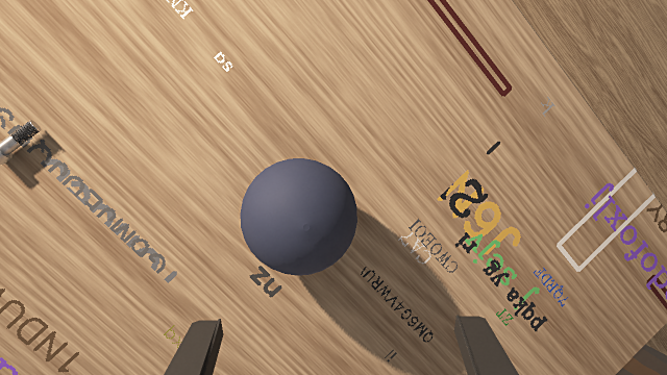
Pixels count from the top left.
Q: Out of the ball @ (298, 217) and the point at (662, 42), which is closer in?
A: the ball @ (298, 217)
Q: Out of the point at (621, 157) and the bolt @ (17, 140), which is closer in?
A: the bolt @ (17, 140)
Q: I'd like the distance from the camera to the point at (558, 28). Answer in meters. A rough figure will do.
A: around 1.34 meters
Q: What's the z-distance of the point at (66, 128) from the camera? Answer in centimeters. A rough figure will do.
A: around 28 centimeters
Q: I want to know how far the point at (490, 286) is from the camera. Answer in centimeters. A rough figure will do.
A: around 34 centimeters
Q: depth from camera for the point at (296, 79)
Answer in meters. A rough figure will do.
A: around 0.30 meters
